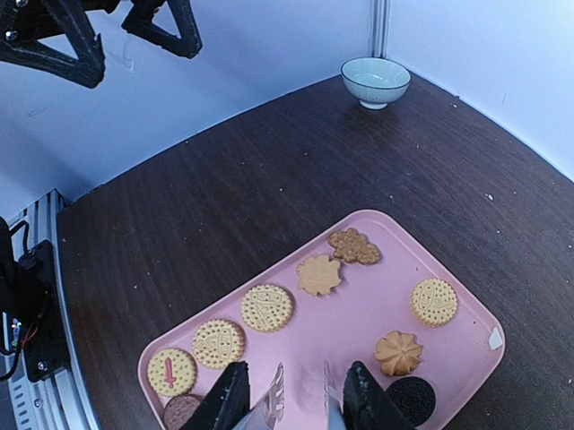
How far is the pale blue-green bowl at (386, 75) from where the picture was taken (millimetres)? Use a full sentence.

In camera coordinates, the pale blue-green bowl at (386, 75) has a depth of 458 millimetres.

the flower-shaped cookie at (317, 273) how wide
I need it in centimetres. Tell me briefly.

The flower-shaped cookie at (317, 273) measures 3.7 centimetres across.

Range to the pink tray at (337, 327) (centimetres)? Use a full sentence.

The distance between the lens and the pink tray at (337, 327) is 26.4 centimetres.

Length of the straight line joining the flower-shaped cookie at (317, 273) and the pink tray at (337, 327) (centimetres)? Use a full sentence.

The estimated distance from the pink tray at (337, 327) to the flower-shaped cookie at (317, 273) is 5.5 centimetres.

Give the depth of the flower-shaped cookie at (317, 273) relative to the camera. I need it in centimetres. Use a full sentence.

Relative to the camera, the flower-shaped cookie at (317, 273) sits at a depth of 28.6 centimetres.

